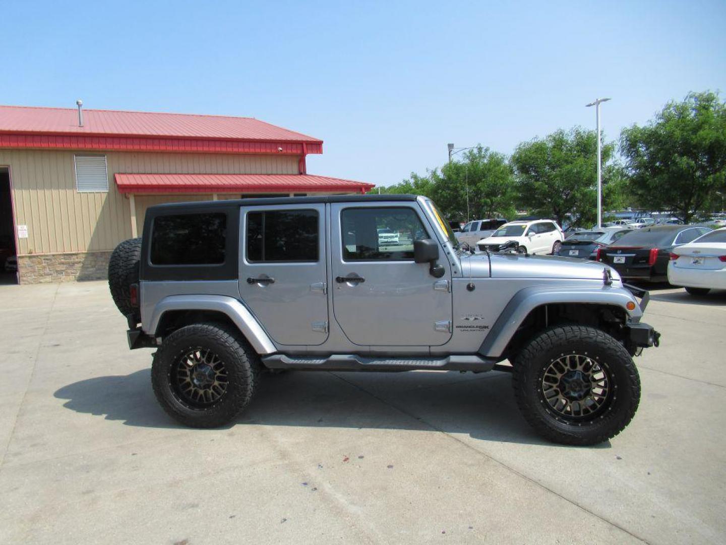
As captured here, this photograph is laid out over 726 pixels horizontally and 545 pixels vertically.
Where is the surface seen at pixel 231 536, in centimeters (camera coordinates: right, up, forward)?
(-73, -146, 297)

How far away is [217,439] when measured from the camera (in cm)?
430

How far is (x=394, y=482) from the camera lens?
3.51 metres

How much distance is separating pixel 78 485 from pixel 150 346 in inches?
52.8

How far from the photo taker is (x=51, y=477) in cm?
373

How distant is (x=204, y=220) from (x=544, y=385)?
3.10 m

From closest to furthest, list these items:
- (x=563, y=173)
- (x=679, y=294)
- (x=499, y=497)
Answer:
(x=499, y=497), (x=679, y=294), (x=563, y=173)

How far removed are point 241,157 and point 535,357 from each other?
17.8 metres

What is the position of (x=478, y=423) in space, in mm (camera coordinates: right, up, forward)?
(965, -1265, 4488)

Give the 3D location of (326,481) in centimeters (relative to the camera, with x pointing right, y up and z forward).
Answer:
(-24, -139, 356)

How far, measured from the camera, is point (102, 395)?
18.0ft

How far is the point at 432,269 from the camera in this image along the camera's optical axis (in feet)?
13.6

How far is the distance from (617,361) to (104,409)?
14.8ft

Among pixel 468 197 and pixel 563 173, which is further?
pixel 468 197

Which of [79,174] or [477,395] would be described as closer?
[477,395]

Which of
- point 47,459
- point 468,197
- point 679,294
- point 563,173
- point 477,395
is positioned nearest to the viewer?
point 47,459

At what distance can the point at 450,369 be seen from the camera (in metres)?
4.20

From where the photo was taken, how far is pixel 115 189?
1789 centimetres

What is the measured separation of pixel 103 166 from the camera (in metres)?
17.8

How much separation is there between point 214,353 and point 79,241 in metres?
15.5

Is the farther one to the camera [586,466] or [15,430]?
[15,430]

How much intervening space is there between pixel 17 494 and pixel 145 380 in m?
2.53

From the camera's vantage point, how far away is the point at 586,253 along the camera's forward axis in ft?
55.0
